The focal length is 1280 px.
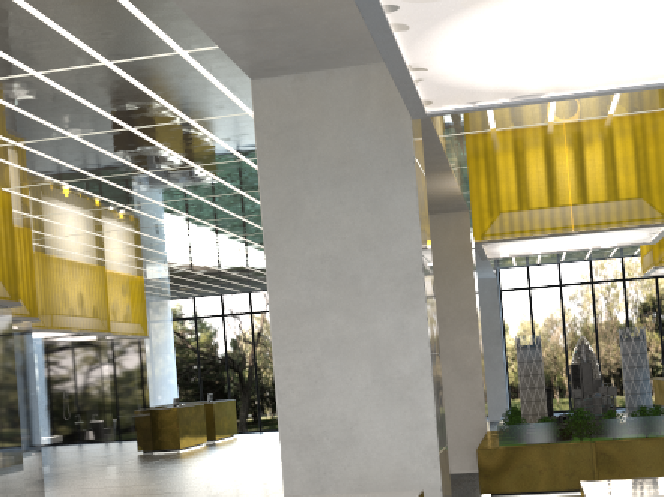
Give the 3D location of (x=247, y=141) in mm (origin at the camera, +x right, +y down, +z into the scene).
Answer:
(-1329, -1626, 19937)

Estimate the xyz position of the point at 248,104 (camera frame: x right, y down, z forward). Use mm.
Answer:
(-1128, -1902, 17265)

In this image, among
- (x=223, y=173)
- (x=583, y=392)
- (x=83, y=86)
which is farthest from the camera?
(x=583, y=392)

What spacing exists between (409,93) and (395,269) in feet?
14.1

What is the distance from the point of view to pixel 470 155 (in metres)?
21.1

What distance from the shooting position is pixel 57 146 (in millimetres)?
18821

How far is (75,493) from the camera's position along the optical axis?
27.9 meters

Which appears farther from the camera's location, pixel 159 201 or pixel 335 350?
pixel 159 201

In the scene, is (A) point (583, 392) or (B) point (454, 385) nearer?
(A) point (583, 392)

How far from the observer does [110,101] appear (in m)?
16.3

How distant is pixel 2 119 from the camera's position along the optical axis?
16676 mm

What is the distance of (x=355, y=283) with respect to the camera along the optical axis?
13.2 meters

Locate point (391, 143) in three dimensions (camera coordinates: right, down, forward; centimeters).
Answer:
(58, -105, 1330)

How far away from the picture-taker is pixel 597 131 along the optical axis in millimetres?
20827

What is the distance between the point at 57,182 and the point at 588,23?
15.6 metres

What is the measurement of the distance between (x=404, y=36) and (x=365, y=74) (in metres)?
5.80

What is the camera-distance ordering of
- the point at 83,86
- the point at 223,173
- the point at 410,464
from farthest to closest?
the point at 223,173
the point at 83,86
the point at 410,464

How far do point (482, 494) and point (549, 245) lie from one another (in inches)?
174

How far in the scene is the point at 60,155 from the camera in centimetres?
1954

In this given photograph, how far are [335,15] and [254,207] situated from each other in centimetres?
1620

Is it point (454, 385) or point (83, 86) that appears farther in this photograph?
point (454, 385)

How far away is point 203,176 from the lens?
22.8 m

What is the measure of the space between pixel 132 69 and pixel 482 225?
790cm
